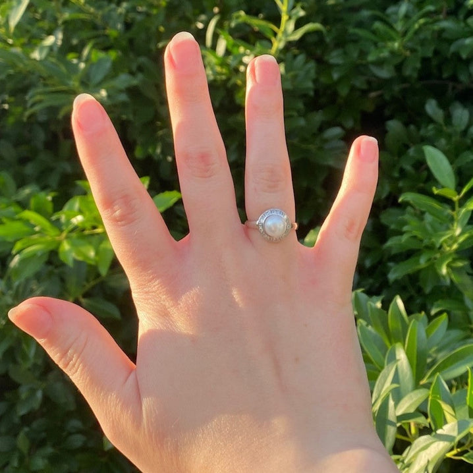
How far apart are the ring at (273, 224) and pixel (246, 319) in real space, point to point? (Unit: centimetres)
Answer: That's roughly 3.8 centimetres.
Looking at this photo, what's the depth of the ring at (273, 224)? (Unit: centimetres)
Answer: Depth: 31.7 centimetres.
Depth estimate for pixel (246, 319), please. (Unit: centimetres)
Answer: Looks like 30.8 centimetres.
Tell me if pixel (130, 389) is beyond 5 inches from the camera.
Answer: yes
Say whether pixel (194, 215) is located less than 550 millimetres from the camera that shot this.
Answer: yes
